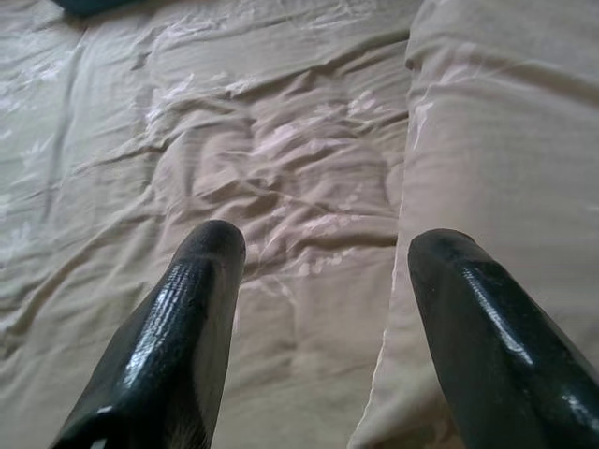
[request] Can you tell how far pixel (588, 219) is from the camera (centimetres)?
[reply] 24.1 centimetres.
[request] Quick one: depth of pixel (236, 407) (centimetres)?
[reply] 31.9 centimetres.
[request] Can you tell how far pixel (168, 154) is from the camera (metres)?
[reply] 0.526 metres.
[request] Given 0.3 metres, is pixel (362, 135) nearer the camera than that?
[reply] No.
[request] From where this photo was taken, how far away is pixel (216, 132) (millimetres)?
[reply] 540 millimetres.
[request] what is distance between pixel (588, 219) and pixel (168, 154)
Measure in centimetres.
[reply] 47.9 centimetres.
